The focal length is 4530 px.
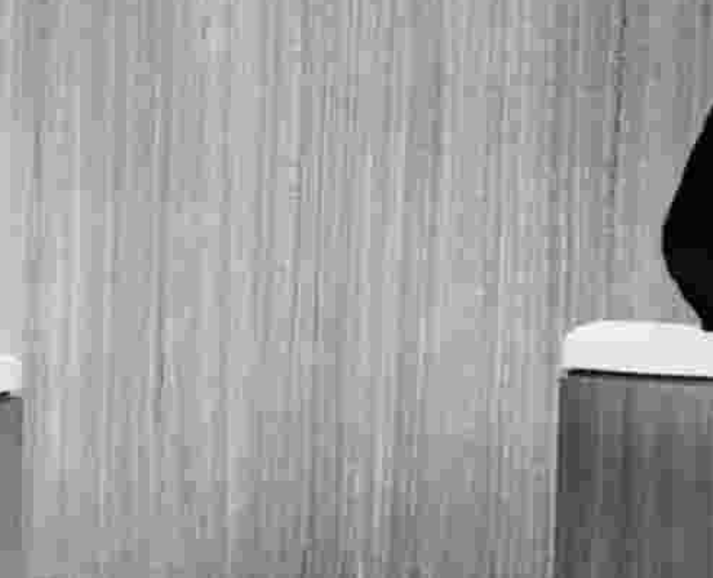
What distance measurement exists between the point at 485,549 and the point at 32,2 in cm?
168

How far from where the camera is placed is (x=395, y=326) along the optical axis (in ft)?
35.0

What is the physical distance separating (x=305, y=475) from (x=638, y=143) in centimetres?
111

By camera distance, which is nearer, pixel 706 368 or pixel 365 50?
pixel 706 368

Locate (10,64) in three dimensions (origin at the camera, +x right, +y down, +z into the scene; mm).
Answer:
(-803, -521, 10510)

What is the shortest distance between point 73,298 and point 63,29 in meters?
0.63

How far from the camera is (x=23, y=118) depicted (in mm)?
10535

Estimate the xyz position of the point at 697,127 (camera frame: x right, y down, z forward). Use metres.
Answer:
(0.79, -0.38, 10.54)

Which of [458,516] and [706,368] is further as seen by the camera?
[458,516]

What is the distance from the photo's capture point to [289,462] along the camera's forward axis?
10.7 m

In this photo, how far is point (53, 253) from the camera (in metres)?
10.6

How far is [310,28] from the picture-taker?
10554mm

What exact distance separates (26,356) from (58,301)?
151mm

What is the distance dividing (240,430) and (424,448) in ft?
1.44

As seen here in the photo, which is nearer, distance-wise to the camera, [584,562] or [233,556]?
[584,562]

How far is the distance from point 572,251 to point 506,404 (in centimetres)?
39

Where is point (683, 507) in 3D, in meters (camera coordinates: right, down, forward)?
(0.58, 0.39, 8.09)

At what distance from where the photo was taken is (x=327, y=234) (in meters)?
10.6

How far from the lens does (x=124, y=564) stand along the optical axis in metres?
10.7

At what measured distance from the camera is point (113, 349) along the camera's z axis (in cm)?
1064

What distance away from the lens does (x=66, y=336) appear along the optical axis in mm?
10622
